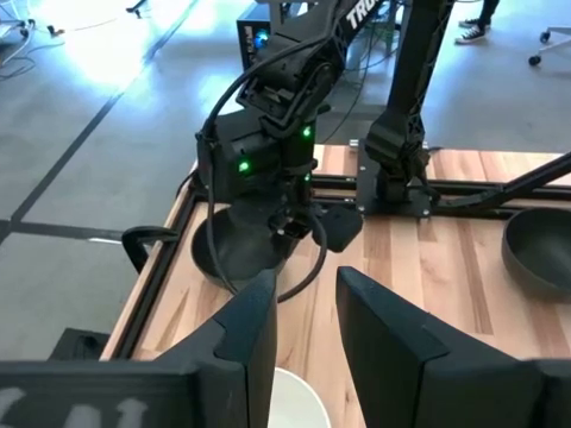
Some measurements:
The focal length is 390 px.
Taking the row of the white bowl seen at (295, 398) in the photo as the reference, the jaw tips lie above it.
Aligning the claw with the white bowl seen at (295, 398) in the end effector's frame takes 2 centimetres to the right and 28 centimetres down.
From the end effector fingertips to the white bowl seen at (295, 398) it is 37 centimetres.
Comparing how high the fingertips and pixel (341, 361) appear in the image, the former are higher.
